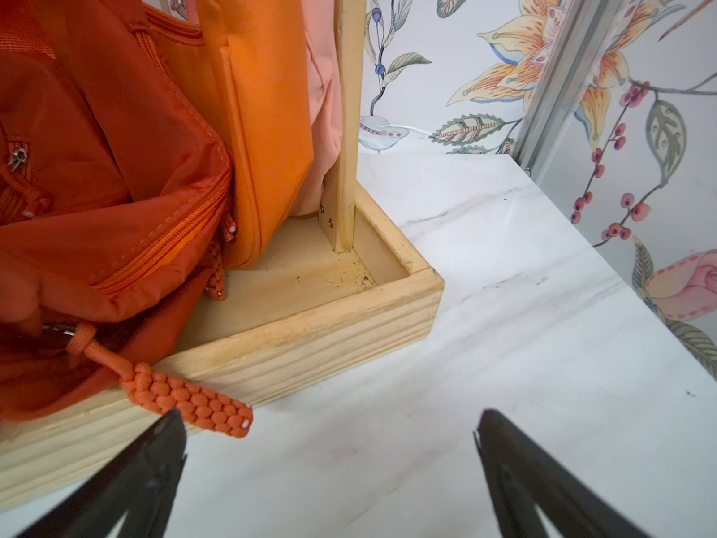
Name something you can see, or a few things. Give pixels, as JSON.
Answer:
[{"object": "dark orange bag", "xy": [73, 210]}]

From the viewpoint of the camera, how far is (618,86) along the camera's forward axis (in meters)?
0.348

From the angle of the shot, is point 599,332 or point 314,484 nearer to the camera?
point 314,484

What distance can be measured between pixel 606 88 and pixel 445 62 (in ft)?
0.593

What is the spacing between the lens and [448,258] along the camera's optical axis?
0.918 ft

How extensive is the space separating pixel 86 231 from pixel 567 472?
7.38 inches

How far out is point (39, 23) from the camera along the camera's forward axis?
16.5 centimetres

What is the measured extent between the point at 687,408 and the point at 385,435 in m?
0.184

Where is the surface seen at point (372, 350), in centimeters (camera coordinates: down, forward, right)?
(4.9, 19.8, 0.8)

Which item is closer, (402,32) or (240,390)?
(240,390)

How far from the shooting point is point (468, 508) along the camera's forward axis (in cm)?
15.7

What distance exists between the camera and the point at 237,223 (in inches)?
7.13

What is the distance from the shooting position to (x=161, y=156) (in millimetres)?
179

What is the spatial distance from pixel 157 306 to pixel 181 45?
0.477 feet

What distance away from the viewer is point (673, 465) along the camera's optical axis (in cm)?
18.0

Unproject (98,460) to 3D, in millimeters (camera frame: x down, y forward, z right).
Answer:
(90, 143, -132)

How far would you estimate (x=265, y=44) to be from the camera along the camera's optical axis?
132mm

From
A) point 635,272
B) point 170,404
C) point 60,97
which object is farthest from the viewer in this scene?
point 635,272
